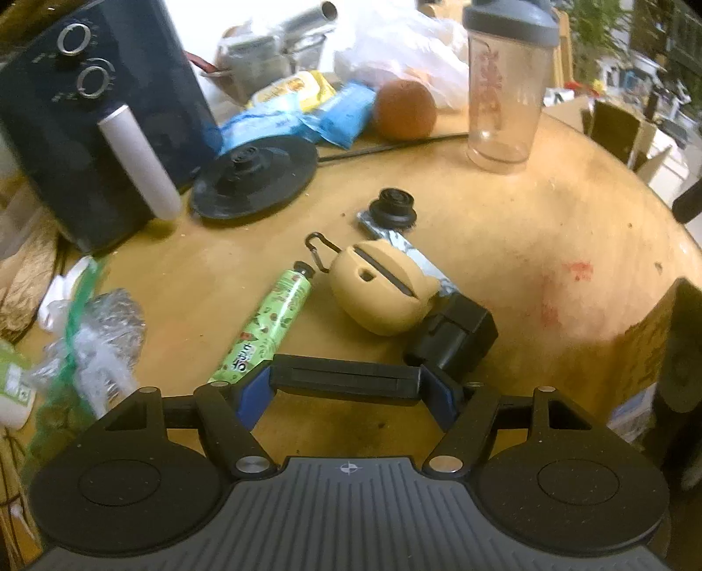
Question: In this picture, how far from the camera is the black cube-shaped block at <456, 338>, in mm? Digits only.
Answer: 171

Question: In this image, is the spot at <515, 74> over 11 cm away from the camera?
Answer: Yes.

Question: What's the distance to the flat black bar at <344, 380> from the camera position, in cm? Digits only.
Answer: 13.7

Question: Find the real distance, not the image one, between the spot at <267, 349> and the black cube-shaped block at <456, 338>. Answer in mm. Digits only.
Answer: 121

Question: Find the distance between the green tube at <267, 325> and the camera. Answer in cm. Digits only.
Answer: 21.6

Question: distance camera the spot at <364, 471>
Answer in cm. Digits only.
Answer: 5.7

